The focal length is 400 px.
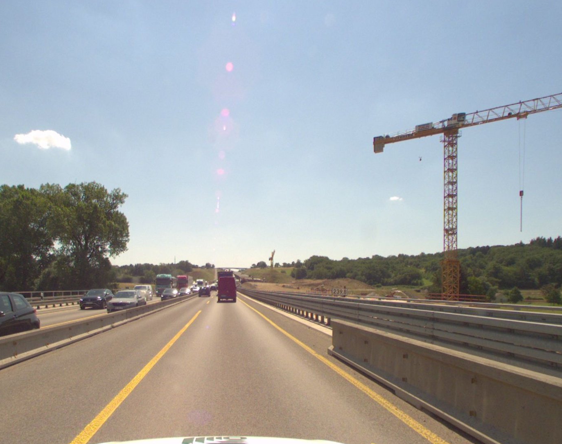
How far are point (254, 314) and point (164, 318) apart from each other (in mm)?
5559

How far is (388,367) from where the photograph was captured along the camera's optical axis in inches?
247

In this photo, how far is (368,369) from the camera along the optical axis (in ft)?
22.3

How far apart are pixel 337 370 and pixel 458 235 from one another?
274 ft

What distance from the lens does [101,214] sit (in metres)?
70.8

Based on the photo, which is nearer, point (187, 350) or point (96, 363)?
point (96, 363)

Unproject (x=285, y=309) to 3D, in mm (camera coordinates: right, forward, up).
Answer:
(190, 25181, -5503)

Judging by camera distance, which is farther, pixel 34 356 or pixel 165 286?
pixel 165 286

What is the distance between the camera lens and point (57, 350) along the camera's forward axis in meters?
8.78

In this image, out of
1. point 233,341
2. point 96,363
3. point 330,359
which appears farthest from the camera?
point 233,341

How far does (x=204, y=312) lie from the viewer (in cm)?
2307

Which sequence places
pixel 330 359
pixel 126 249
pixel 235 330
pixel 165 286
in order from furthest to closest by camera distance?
pixel 126 249, pixel 165 286, pixel 235 330, pixel 330 359

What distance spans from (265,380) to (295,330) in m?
7.82

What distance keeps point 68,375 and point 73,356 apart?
6.79 feet

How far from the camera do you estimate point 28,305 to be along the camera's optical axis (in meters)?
9.66

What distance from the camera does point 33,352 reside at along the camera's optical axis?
303 inches

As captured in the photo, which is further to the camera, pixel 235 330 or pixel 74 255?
pixel 74 255

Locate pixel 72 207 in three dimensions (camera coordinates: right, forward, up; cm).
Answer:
(-4020, 7201, 322)

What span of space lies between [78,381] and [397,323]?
22.1 ft

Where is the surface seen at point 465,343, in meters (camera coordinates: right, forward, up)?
(2.90, 6.81, -1.96)

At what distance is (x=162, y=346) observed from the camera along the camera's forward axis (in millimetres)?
9749

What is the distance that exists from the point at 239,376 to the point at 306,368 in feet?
4.46

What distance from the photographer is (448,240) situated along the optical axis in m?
85.1
